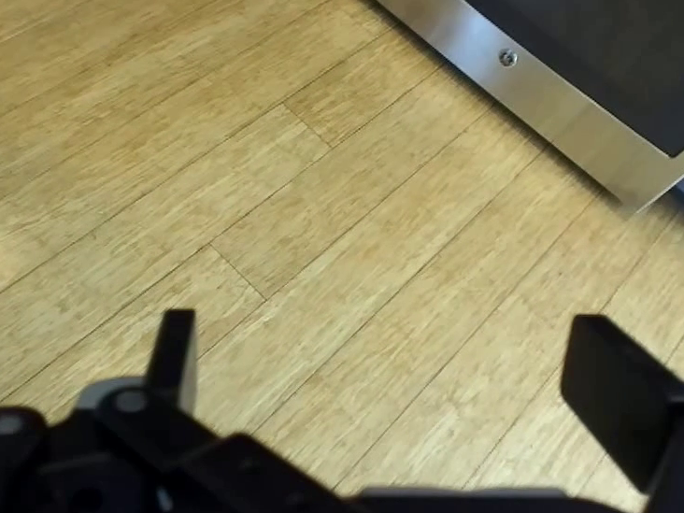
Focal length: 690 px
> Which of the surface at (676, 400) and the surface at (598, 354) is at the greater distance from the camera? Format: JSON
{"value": "surface at (598, 354)"}
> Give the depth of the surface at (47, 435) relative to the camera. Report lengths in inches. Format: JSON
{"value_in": 4.1}
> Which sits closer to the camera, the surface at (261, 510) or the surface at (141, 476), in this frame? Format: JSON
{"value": "surface at (261, 510)"}
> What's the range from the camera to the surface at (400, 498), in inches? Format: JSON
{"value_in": 3.8}
